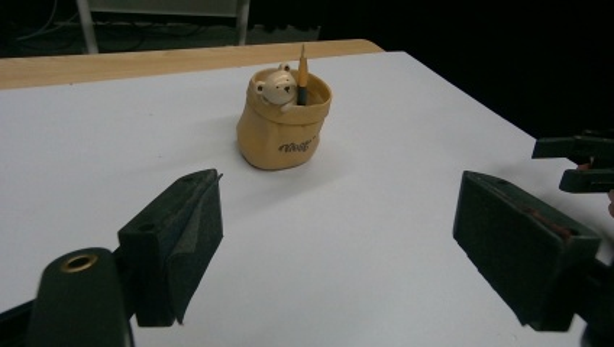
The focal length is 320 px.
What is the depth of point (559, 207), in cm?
40.2
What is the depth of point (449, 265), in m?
0.29
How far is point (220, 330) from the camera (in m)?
0.20
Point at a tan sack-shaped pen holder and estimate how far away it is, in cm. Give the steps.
Pixel: (278, 127)
Endpoints: (246, 110), (319, 131)
Size in pixels = sqrt((319 - 246)**2 + (131 - 110)**2) = 76 px
Real size ~ 7.2 cm
Depth = focal length * real size / size in pixels = 320 * 7.2 / 76 = 30.3 cm
